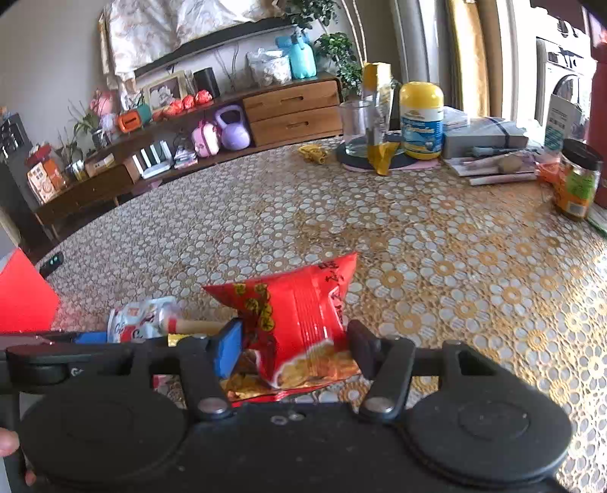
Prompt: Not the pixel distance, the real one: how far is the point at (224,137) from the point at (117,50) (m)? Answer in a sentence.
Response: The direct distance between the point at (224,137) and the point at (117,50) works out to 0.992 meters.

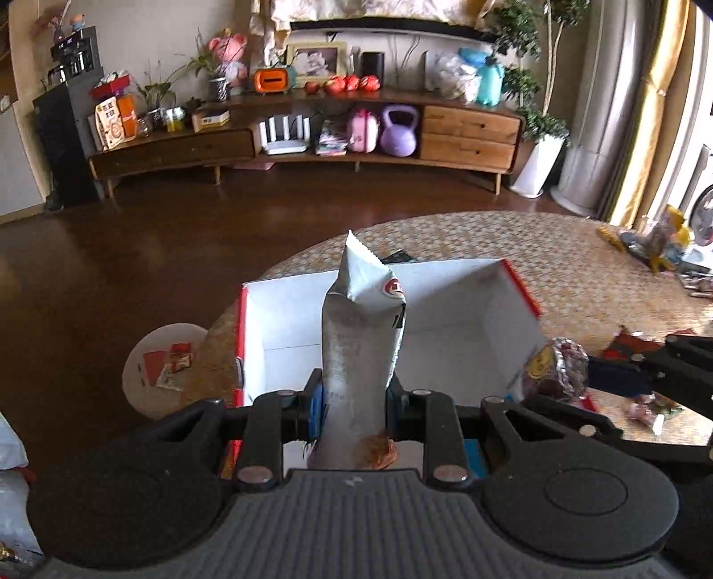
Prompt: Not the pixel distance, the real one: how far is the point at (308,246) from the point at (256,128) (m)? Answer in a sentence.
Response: The direct distance between the point at (308,246) and the point at (256,128) works out to 0.750 meters.

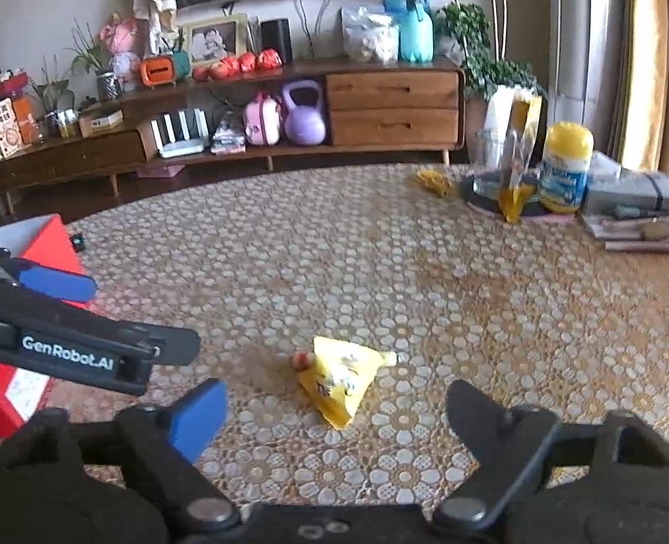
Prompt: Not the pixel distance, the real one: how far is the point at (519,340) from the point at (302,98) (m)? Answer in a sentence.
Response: The direct distance between the point at (519,340) and the point at (302,98) works out to 1.557 meters.

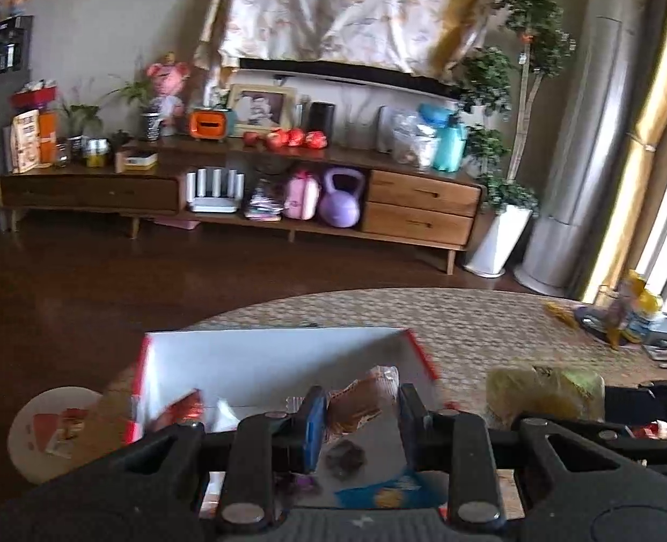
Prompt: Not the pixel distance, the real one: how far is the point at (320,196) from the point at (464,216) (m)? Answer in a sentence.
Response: The direct distance between the point at (320,196) and the point at (464,216) works out to 0.670 meters.

